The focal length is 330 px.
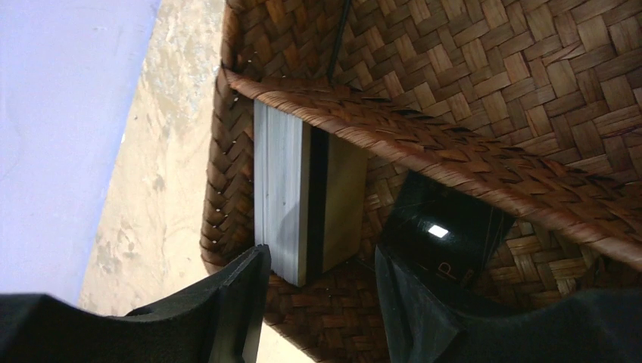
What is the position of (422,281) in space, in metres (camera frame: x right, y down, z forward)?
(0.029, 0.029, 0.099)

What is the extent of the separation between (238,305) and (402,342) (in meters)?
0.047

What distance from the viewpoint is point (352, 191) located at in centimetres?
17.9

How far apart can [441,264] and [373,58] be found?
11.4 cm

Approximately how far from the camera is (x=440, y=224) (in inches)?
6.66

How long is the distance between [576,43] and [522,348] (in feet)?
0.434

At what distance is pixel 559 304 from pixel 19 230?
1.584 ft

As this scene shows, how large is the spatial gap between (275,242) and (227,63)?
0.274ft

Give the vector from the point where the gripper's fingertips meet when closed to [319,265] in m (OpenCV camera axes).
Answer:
(-0.002, 0.006, 0.025)

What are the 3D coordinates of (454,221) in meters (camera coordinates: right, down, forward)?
(0.065, 0.018, 0.165)

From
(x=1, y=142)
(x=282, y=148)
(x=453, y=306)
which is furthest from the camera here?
(x=1, y=142)

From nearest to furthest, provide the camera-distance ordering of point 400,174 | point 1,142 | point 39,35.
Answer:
point 400,174, point 39,35, point 1,142

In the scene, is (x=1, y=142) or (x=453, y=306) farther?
(x=1, y=142)

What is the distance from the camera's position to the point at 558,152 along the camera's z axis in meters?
0.135

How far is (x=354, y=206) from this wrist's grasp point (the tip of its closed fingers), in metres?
0.049

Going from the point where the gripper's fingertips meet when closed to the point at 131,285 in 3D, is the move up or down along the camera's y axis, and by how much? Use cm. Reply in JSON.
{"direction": "down", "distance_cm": 9.2}

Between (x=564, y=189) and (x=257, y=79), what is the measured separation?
11.7 centimetres

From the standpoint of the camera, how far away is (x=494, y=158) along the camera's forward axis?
0.113 meters

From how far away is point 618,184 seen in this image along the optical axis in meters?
0.123

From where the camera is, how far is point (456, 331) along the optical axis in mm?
53

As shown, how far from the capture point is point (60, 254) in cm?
43.1

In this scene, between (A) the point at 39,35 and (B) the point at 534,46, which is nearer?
(B) the point at 534,46

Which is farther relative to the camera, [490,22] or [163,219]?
[163,219]

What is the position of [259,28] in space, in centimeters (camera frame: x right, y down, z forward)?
(-2.7, -6.2, 12.9)

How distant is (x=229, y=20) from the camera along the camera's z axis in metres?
0.118

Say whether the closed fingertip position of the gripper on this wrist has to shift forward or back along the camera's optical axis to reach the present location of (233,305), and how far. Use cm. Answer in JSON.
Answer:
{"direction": "back", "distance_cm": 5.9}

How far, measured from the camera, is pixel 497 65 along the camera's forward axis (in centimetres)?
14.0
